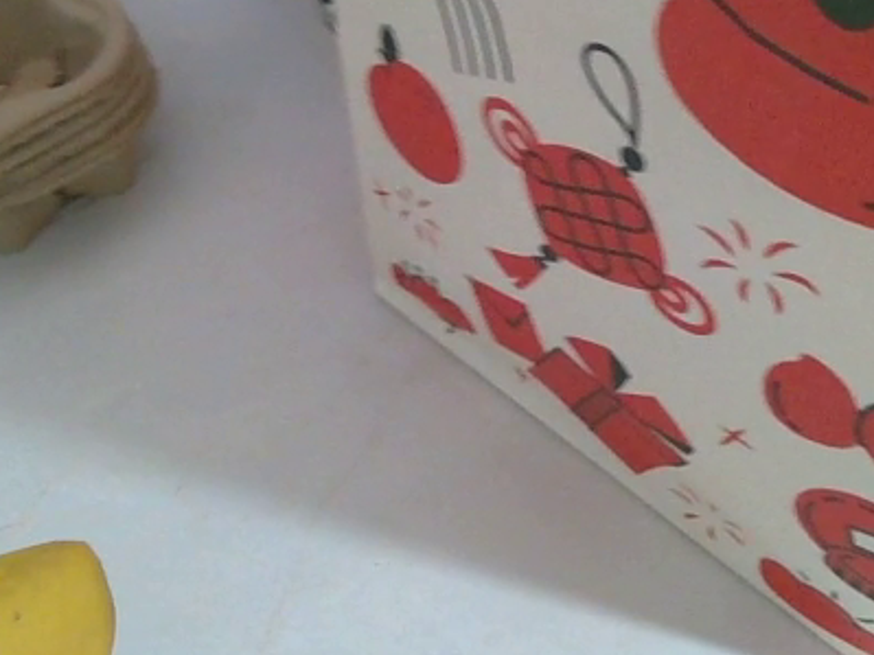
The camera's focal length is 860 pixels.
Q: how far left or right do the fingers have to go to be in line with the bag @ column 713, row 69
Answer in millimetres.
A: 31 to the right
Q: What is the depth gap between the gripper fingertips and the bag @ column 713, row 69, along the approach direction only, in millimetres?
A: 61
